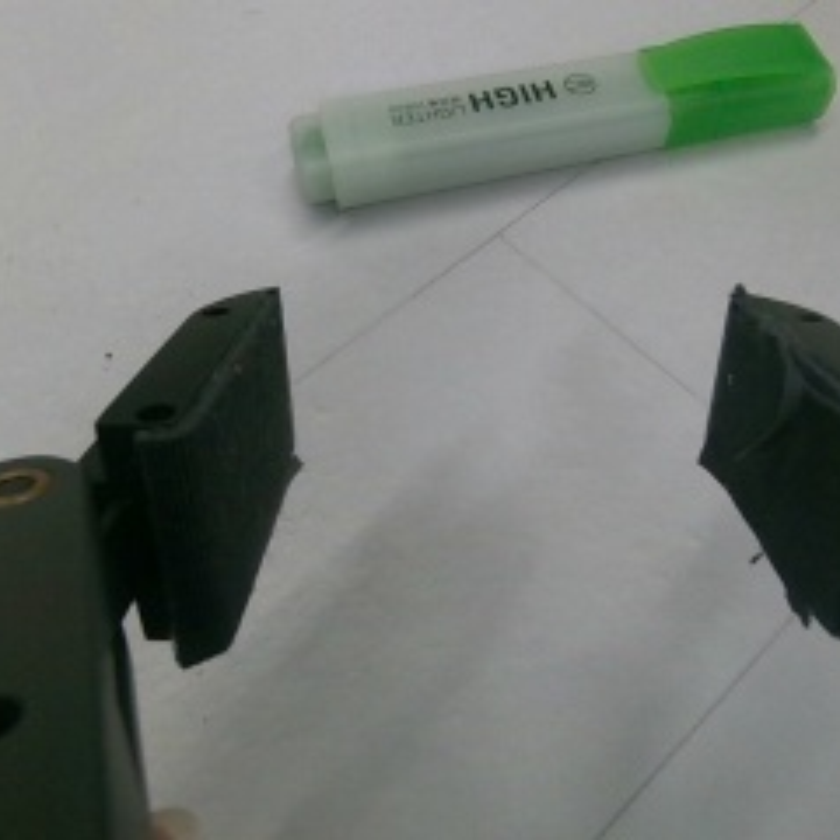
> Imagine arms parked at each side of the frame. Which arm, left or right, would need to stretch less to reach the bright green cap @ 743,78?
right
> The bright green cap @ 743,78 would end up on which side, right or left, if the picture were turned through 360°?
right
